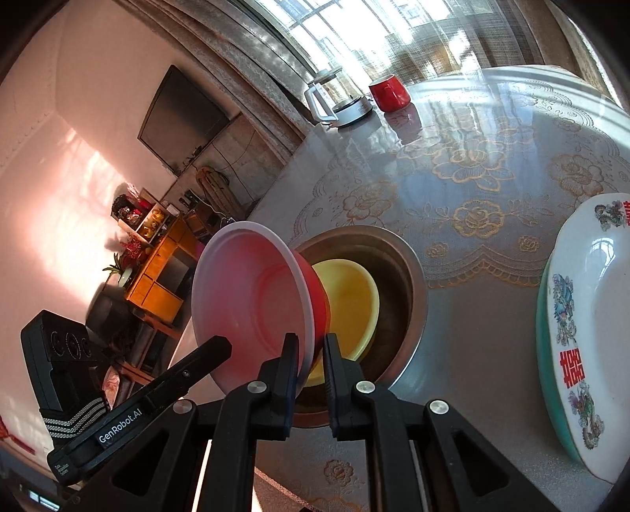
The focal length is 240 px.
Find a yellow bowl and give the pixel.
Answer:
(351, 307)

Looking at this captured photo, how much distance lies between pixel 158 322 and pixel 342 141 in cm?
256.5

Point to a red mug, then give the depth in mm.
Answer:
[390, 93], 431 mm

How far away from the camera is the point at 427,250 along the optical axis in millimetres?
216

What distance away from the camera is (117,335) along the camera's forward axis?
2031 millimetres

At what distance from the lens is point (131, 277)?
225.8cm

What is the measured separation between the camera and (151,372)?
2.276 m

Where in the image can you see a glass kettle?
(339, 99)

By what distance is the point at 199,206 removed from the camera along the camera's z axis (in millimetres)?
2061

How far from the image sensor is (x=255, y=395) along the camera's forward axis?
7.4 cm

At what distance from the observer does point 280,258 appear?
156 millimetres

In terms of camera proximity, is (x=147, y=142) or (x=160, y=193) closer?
(x=147, y=142)

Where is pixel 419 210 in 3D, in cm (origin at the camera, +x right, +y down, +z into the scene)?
(12.6, -7.4, 25.2)

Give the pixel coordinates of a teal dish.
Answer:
[545,355]

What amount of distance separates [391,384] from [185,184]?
94.77 inches

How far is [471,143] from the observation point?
0.257m

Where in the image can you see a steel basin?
(406, 276)

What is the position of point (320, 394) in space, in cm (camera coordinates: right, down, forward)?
(0.8, 8.6, 16.0)

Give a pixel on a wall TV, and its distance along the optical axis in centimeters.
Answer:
[181, 118], 128.5 centimeters

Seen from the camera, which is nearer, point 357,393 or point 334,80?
point 357,393

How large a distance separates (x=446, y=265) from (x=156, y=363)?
3077 mm

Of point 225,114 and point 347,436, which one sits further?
point 225,114

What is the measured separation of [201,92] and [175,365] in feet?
5.328
